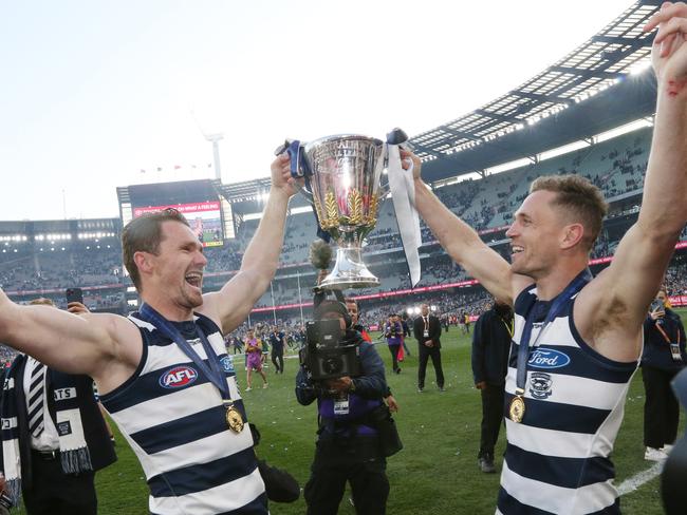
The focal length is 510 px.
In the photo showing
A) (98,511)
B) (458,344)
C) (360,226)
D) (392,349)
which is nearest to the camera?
(360,226)

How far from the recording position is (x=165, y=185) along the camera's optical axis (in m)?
60.9

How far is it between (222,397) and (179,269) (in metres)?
0.67

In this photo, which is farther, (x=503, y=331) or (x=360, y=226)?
(x=503, y=331)

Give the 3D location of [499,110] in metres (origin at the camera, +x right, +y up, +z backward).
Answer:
(12.18, 11.52, -39.94)

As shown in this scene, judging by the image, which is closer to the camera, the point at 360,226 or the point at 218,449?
the point at 218,449

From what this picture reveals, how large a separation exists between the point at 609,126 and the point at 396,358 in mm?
37347

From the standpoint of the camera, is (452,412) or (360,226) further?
(452,412)

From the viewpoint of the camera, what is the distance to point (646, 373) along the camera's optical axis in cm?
648

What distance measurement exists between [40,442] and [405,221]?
10.6 ft

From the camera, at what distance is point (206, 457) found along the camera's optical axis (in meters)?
2.19

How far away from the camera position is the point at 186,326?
2.53 metres

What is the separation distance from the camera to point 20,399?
393 cm

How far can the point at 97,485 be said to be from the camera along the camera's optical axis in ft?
22.9

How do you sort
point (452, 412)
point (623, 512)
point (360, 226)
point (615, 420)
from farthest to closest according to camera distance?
1. point (452, 412)
2. point (623, 512)
3. point (360, 226)
4. point (615, 420)

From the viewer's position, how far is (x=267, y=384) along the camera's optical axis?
16.3 m

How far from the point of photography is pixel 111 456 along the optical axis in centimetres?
405

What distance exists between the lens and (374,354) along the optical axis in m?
4.61

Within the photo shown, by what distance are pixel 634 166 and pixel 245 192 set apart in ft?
131

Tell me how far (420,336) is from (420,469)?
6.09 meters

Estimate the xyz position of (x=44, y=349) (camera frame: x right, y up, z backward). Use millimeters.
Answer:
(-1157, -358, -1981)

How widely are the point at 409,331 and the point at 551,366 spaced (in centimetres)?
2910

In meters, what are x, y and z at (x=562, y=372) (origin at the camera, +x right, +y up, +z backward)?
(0.91, -0.48, -2.12)
